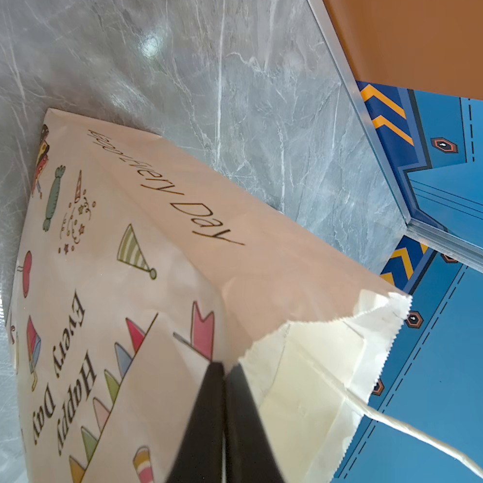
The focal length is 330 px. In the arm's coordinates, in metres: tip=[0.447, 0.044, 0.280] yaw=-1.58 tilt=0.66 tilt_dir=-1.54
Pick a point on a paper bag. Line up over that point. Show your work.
Paper bag: at (166, 275)
Going straight down, the gripper lands at: (55, 164)
Gap right in the picture ≈ -0.001 m
Gap up in the picture ≈ 0.015 m, after correcting for the viewing angle (in raw pixels, the point is below the landing spot)
Picture right, in the arm's axes = (cos(yaw), sin(yaw)) = (cos(-1.58), sin(-1.58)) = (-0.009, -1.000)
Picture up, in the arm's axes = (-sin(yaw), cos(yaw)) = (1.000, -0.009)
Move = gap right × picture right + gap up × picture up = -0.001 × (-0.009, -1.000) + 0.015 × (1.000, -0.009) = (0.015, 0.001) m
Target = tip + move = (0.447, 0.044) + (0.015, 0.001) = (0.462, 0.045) m
Length of the move = √(0.015² + 0.001²) = 0.015 m
Lined up before moving (within 0.02 m)? 0.015 < 0.02, so yes
